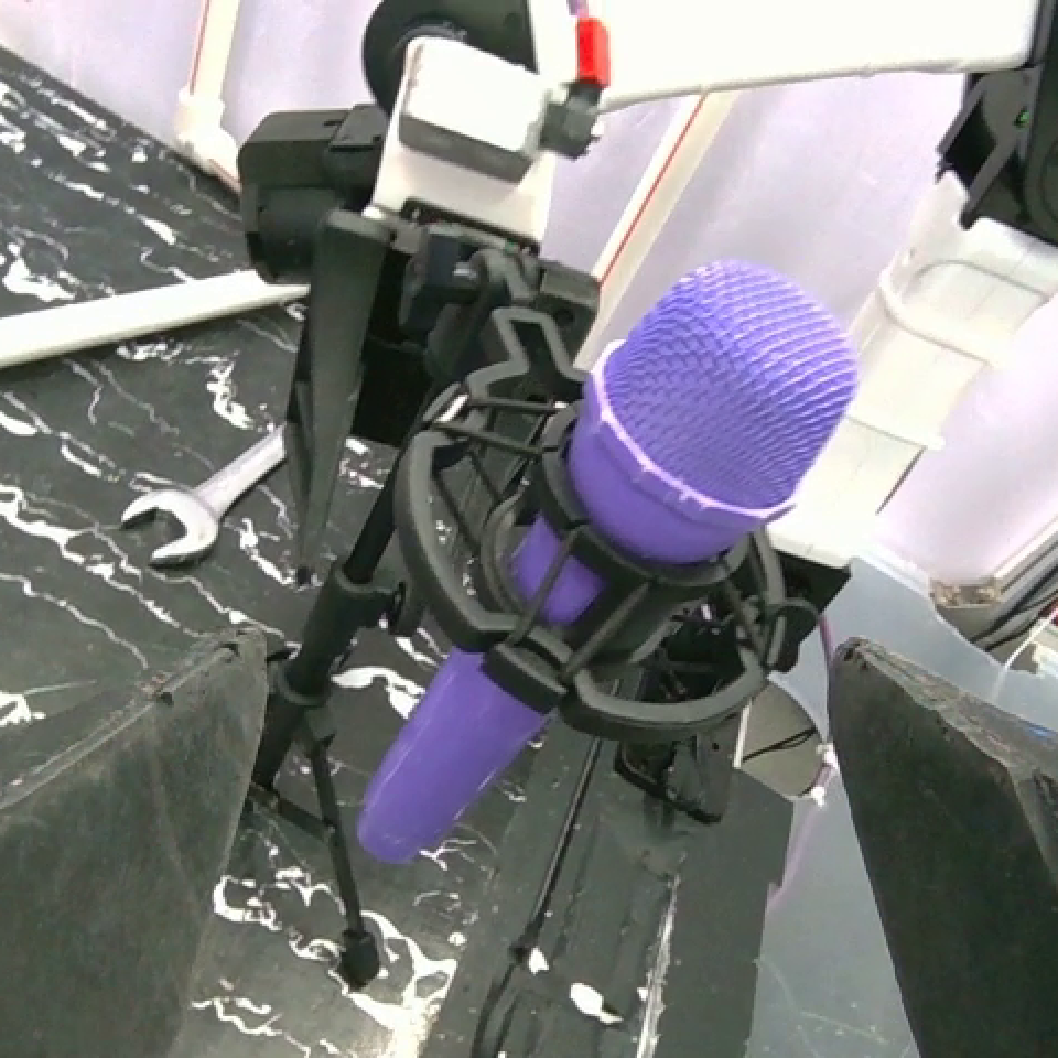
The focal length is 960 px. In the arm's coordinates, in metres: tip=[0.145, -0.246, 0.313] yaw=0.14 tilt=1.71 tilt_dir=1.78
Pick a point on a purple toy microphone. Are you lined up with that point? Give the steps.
Purple toy microphone: pixel (710, 419)
Spot straight below the gripper: below the picture
Gap right in the picture ≈ 0.020 m
Gap up in the picture ≈ 0.043 m
Picture right, in the arm's axes = (cos(yaw), sin(yaw)) = (cos(0.14), sin(0.14)) = (0.990, 0.140)
Picture up, in the arm's axes = (-sin(yaw), cos(yaw)) = (-0.140, 0.990)
Move = gap right × picture right + gap up × picture up = 0.020 × (0.990, 0.140) + 0.043 × (-0.140, 0.990) = (0.014, 0.045) m
Target = tip + move = (0.145, -0.246) + (0.014, 0.045) = (0.159, -0.201) m
Length of the move = √(0.014² + 0.045²) = 0.047 m
Lined up (within 0.02 m)? 0.047 ≥ 0.02, so no
